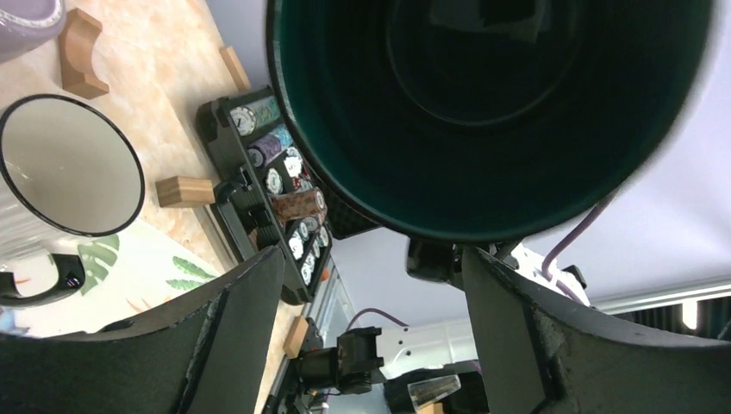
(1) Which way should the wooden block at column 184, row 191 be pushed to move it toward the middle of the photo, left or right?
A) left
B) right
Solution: B) right
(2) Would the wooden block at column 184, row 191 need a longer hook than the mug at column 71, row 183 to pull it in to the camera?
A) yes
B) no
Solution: A) yes
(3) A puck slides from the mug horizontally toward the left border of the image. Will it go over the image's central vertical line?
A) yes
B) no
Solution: B) no
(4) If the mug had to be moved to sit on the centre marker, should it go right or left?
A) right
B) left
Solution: A) right
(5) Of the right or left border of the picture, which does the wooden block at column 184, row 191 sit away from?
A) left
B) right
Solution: B) right
